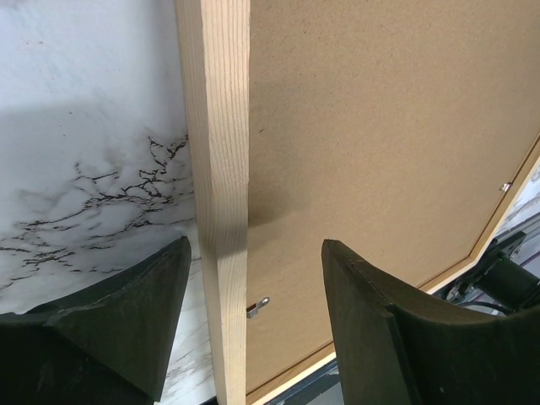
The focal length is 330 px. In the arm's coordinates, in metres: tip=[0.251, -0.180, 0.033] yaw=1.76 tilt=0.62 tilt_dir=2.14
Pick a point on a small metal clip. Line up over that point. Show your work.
Small metal clip: pixel (254, 310)
Going straight down, the gripper lands at: (246, 234)
Gap right in the image ~ 0.002 m
Gap up in the image ~ -0.063 m
Image right, in the arm's axes = (cos(yaw), sin(yaw)) = (cos(1.76), sin(1.76)) = (-0.188, 0.982)
Image up, in the arm's axes = (-sin(yaw), cos(yaw)) = (-0.982, -0.188)
Move = gap right * image right + gap up * image up = 0.002 * (-0.188, 0.982) + (-0.063) * (-0.982, -0.188) = (0.061, 0.014) m
New position = tip + move = (0.251, -0.180) + (0.061, 0.014) = (0.312, -0.166) m
Length of the move = sqrt(0.061**2 + 0.014**2) = 0.063 m
Lined up to begin with (within 0.02 m)? 0.063 >= 0.02, so no
